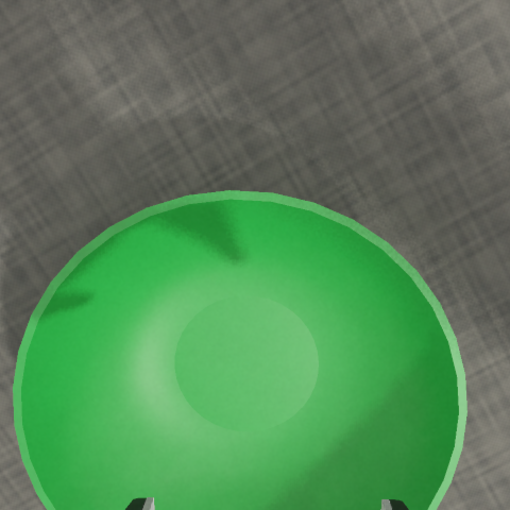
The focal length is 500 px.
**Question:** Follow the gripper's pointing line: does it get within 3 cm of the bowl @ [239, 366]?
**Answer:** yes

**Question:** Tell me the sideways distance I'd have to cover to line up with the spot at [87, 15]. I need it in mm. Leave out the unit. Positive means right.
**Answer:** -76

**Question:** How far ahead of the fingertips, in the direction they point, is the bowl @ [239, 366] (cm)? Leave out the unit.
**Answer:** 10.1

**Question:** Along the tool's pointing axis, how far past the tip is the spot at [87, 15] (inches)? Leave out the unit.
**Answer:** 4.1

